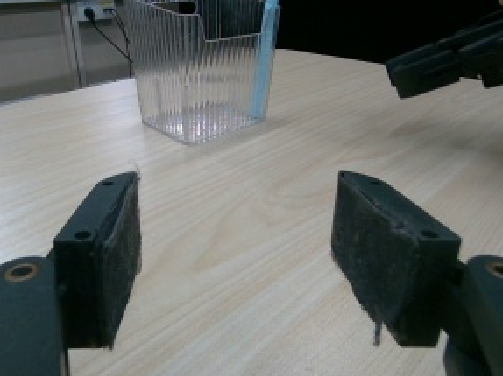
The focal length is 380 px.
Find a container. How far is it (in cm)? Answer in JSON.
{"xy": [202, 79], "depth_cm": 30.0}
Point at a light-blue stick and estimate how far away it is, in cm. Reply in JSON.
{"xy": [267, 37], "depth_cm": 32.1}
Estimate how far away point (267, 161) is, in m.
0.30
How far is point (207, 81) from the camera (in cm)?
30.4
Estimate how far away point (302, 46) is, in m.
1.11
